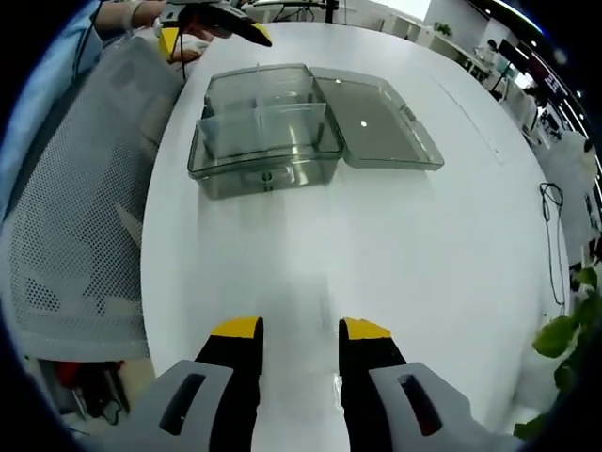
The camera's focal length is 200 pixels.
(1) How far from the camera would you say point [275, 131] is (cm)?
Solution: 16.5 cm
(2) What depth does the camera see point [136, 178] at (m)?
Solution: 0.186 m
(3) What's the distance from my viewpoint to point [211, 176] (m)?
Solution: 0.125 m
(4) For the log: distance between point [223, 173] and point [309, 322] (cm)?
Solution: 12.3 cm
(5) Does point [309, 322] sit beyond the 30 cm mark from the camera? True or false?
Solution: false
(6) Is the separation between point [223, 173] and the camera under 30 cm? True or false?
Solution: true
